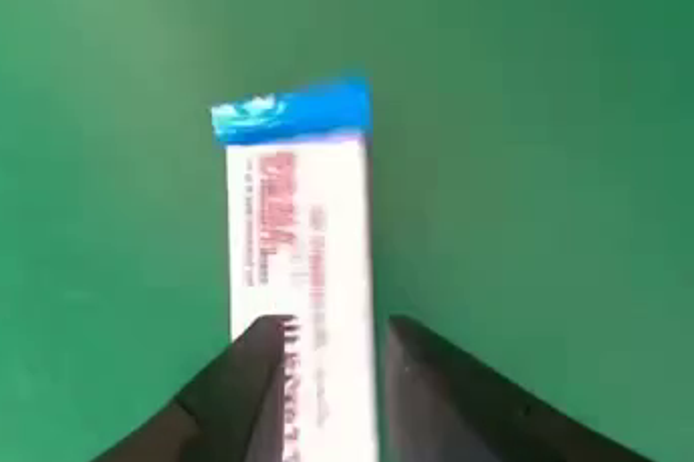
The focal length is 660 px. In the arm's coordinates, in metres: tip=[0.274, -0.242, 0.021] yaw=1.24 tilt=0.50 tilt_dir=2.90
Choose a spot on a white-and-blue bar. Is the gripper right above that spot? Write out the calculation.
White-and-blue bar: at (307, 261)
Going straight down, the gripper lands at: (339, 348)
Error right in the image ≈ -0.006 m
Error up in the image ≈ 0.016 m
Image right, in the arm's axes = (cos(yaw), sin(yaw)) = (cos(1.24), sin(1.24)) = (0.325, 0.946)
Image up, in the arm's axes = (-sin(yaw), cos(yaw)) = (-0.946, 0.325)
Move = error right × image right + error up × image up = -0.006 × (0.325, 0.946) + 0.016 × (-0.946, 0.325) = (-0.017, 0.000) m
New position = tip + move = (0.274, -0.242) + (-0.017, 0.000) = (0.257, -0.242) m
Distance to move = √((-0.017)² + 0.000²) = 0.017 m
Lined up (within 0.02 m)? 0.017 < 0.02, so yes
